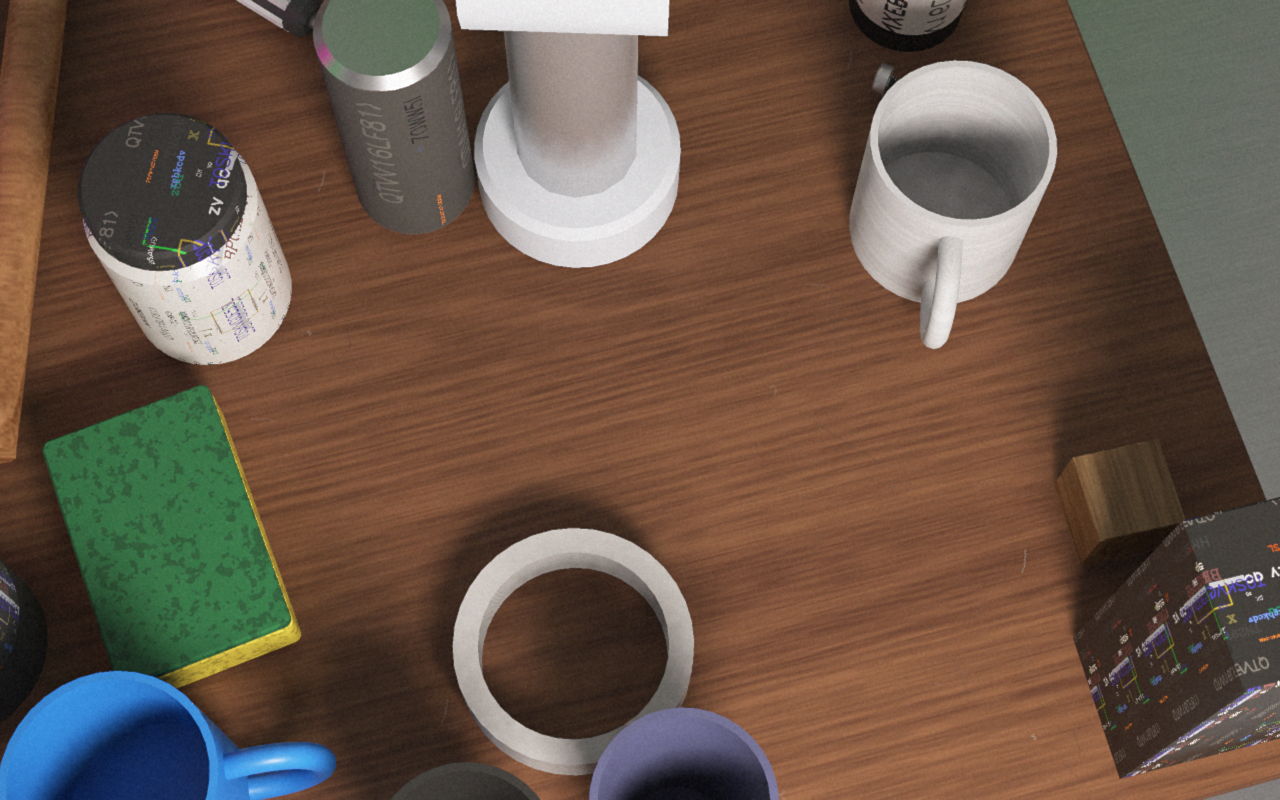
the sponge at column 170, row 540 camera range: 76.7 cm.
measured depth of the cube at column 1118, row 501: 77.0 cm.
depth reading for the can at column 398, row 108: 74.1 cm.
point column 603, row 75 depth estimate: 72.9 cm.
est. distance the cube at column 1118, row 501 to point column 151, row 472: 39.1 cm.
point column 263, row 291 camera distance: 79.1 cm.
distance between the sponge at column 170, row 540 and the can at column 398, row 108: 19.5 cm.
sensor-to-point column 582, row 206 distance: 81.6 cm.
